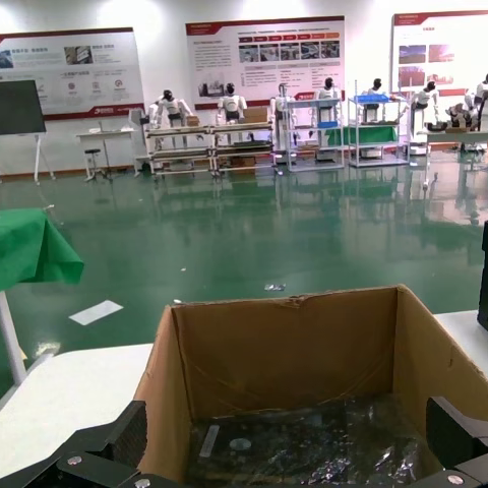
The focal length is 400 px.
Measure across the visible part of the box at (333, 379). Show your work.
Physical span ~ 24.2 cm
Edge pixels: (135, 395), (478, 369)
Span in the image = sqrt((478 - 135)**2 + (395 - 369)**2) = 344 px
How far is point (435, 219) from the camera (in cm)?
380.0
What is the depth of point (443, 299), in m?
2.376
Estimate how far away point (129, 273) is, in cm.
298.3
